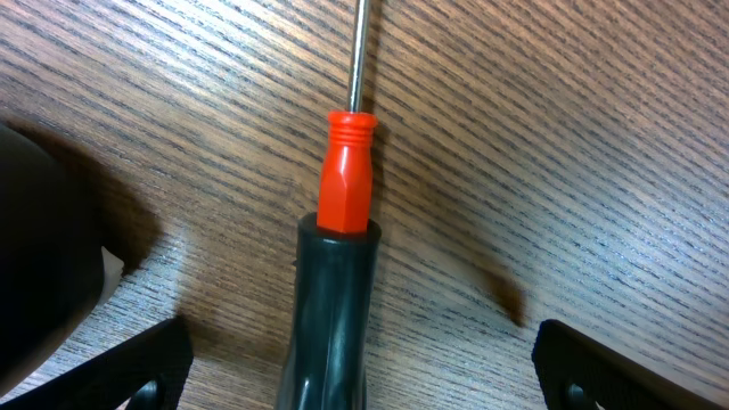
* **the point at (420, 208) distance to camera:** 9 centimeters
* **the point at (424, 290) distance from the point at (551, 33):** 7 centimeters
* **distance the point at (144, 367) to the point at (316, 107):** 7 centimeters
* **camera-to-point at (355, 309) distance:** 8 centimeters
* **the point at (316, 107) camera range:** 8 centimeters
* **which nearer the point at (424, 290) or the point at (144, 367):** the point at (144, 367)
